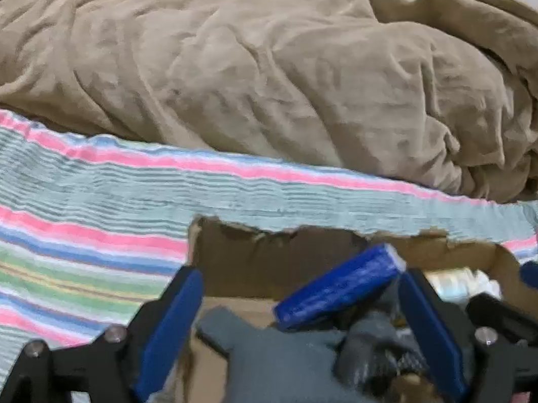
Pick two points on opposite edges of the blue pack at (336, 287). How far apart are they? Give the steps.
Real size ≈ 2.2 cm
Edge pixels: (327, 271), (348, 307)
Size in the image = √((348 − 327)² + (307 − 271)²) = 42 px
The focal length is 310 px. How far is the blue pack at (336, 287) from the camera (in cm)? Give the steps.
Depth = focal length × real size ÷ size in the image = 310 × 2.2 ÷ 42 = 16.2 cm
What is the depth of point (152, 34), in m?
0.306
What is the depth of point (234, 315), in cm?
17.6
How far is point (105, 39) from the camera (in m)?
0.279
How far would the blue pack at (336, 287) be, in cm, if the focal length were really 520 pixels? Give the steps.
Depth = focal length × real size ÷ size in the image = 520 × 2.2 ÷ 42 = 27.2 cm
